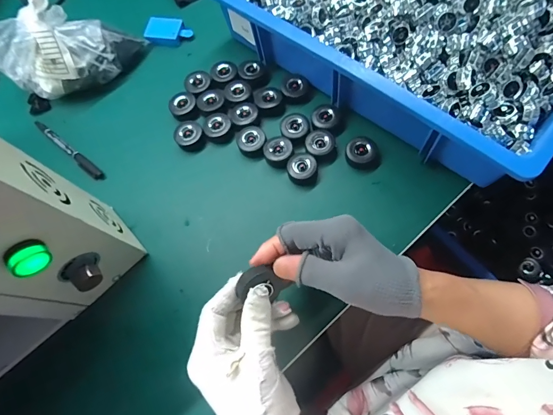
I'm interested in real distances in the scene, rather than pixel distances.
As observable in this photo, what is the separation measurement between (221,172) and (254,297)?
0.676 ft

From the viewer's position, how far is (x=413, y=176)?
0.42m

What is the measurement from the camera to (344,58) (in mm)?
376

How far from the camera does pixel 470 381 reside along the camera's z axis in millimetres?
298

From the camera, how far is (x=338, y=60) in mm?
376

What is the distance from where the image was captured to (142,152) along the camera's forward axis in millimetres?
480

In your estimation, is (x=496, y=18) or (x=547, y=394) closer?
(x=547, y=394)

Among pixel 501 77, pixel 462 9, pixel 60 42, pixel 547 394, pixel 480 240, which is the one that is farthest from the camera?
pixel 480 240

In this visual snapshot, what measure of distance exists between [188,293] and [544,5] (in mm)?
479

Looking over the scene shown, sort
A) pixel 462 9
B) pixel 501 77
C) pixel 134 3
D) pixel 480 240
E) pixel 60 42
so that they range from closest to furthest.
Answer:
pixel 501 77 < pixel 462 9 < pixel 60 42 < pixel 134 3 < pixel 480 240

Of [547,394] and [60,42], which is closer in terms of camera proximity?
[547,394]

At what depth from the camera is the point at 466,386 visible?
297 millimetres

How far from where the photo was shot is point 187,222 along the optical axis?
1.415 ft

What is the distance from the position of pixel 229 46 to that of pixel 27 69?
0.888 feet

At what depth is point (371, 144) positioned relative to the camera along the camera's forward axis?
0.42 m

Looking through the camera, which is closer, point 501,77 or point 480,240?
point 501,77

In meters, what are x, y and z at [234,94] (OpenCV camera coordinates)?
(-0.055, -0.151, 0.468)

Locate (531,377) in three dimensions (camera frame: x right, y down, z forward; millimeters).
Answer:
(199, 132, 265)

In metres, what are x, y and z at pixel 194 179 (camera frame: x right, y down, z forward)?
(-0.105, -0.037, 0.454)

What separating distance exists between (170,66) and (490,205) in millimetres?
599

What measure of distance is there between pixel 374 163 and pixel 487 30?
0.18 m

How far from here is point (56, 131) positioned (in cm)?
49.0

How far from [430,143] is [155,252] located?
337 millimetres
